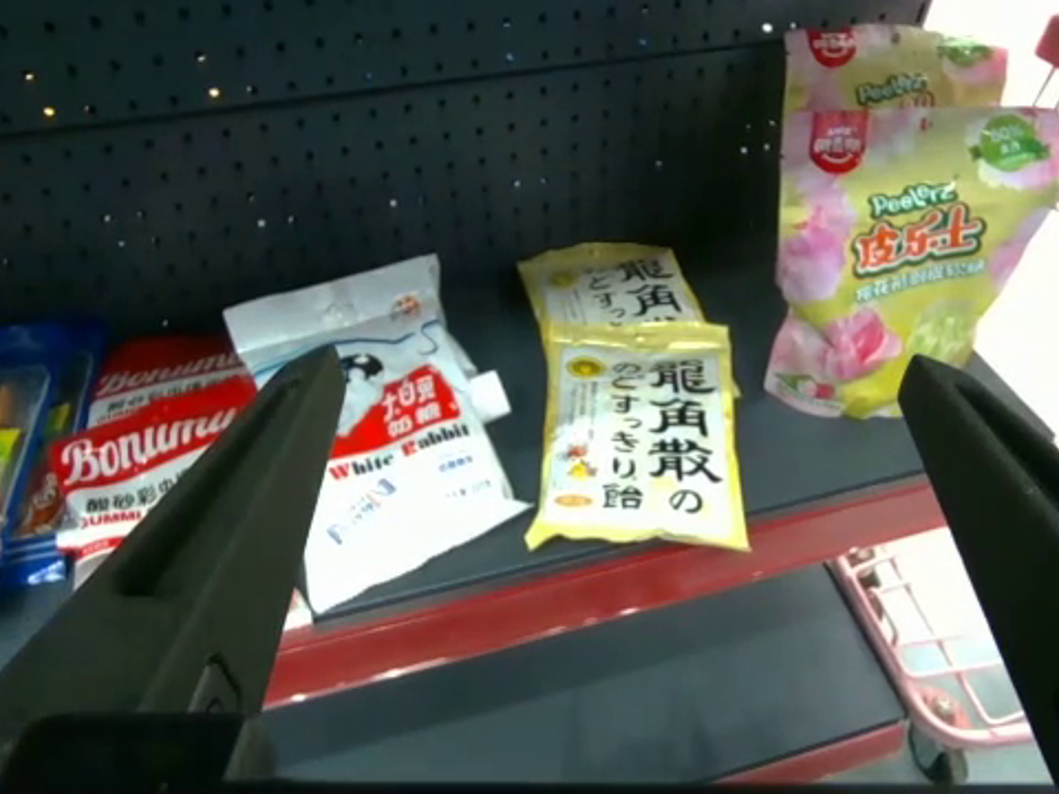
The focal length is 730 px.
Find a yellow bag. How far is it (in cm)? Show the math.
Position in the image: (640, 475)
Opposite edges: (546, 435), (733, 435)
Span in the image = 733 - 546 = 187 px
Physical span ~ 12.2 cm
Depth = focal length * physical span / span in the image = 730 * 12.2 / 187 = 47.6 cm
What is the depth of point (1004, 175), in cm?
42.8
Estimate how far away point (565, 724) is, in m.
0.756
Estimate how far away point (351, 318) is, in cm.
50.5
